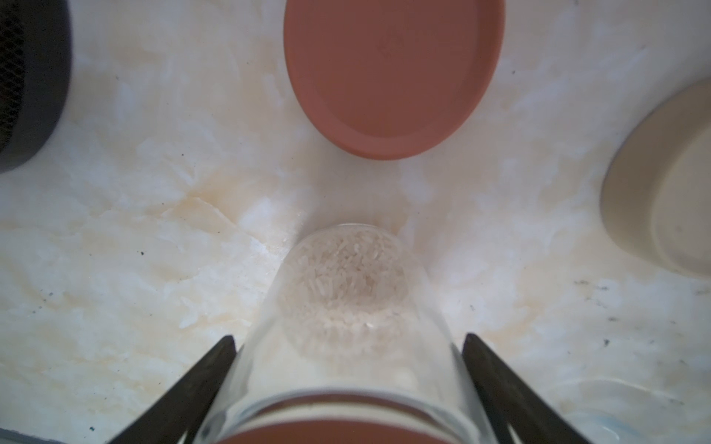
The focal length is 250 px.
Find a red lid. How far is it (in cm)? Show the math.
Pixel: (391, 65)
Opposite edges: (290, 79), (490, 79)
Size in pixels = 490 - 290 = 200 px
True size: about 7.6 cm
Distance = focal length * true size / size in pixels = 250 * 7.6 / 200 = 9.5 cm
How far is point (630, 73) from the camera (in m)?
0.104
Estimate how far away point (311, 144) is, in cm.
12.4
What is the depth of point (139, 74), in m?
0.118
